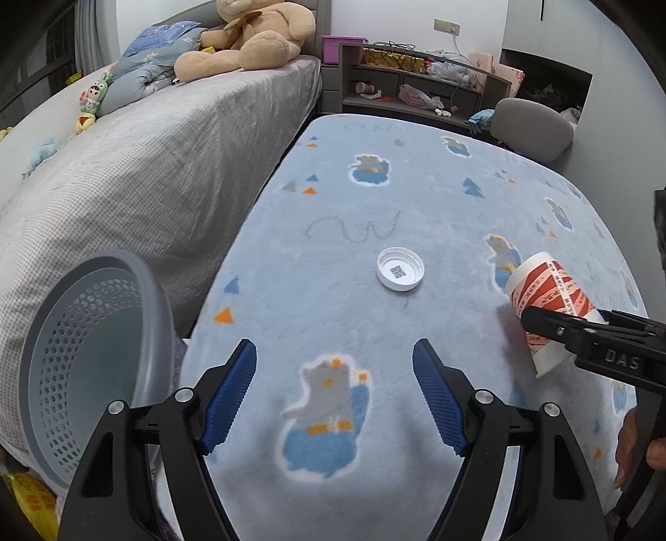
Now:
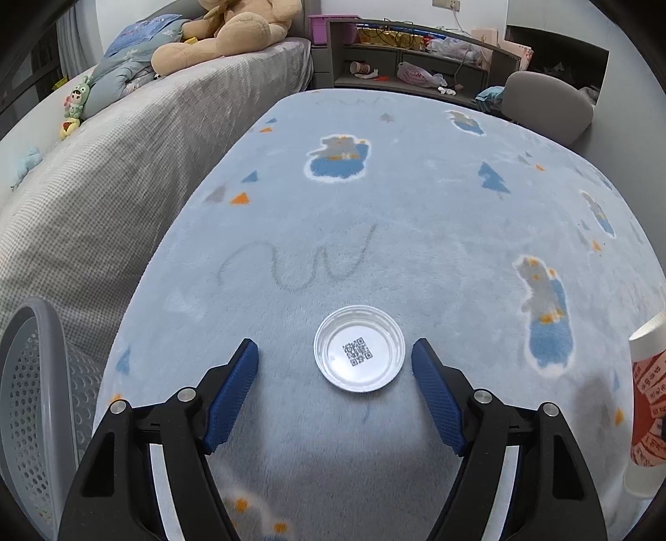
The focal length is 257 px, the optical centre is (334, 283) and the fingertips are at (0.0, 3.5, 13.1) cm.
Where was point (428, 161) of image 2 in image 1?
[429, 176]
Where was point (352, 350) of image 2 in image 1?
[394, 271]
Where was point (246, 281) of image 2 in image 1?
[327, 237]
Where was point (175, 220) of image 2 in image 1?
[259, 200]
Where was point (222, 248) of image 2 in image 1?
[305, 219]
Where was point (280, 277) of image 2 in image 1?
[348, 236]
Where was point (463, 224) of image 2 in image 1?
[452, 215]
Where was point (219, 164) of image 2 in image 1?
[282, 167]
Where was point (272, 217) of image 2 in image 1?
[335, 203]
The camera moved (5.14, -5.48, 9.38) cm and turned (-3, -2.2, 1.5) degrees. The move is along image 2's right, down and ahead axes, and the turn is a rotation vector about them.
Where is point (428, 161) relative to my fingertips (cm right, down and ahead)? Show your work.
Same point in image 1: (429, 176)
Lens distortion: too large to triangulate
Depth ≈ 20.8 cm
Right of the camera ≈ 8.7 cm
Down from the camera ≈ -11.4 cm
From the fingertips = (right, down, depth) − fingertips = (8.7, -11.4, 20.8) − (0.0, 3.5, 13.1) = (8.7, -14.9, 7.7) cm
Between the fingers? no
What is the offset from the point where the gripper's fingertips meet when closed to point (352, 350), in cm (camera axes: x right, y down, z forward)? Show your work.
Same point in image 1: (394, 271)
Lens distortion: small
With the camera's turn undone = (394, 271) rotated by (3, 2.2, -1.5) degrees = (404, 256)
Disparity in y = 256 − 350 = -94 px
Pixels from centre = 256 − 283 = -27 px
Depth = (focal length × move down − pixels from centre × move ahead) / disparity = (257 × (-5.48) − (-27) × 9.38) / (-94) = (-1408.36 − (-253.26)) / (-94) = -1155.1 / (-94) = 12.3 cm
Right of the camera = (x − centre x) × depth / focal length = (352 − 334) × 12.3 / 257 = 0.9 cm
Down from the camera = (y − centre y) × depth / focal length = (350 − 283) × 12.3 / 257 = 3.2 cm
From the fingertips = (right, down, depth) − fingertips = (0.9, 3.2, 12.3) − (0.0, 3.5, 13.1) = (0.9, -0.3, -0.8) cm
Between the fingers? yes
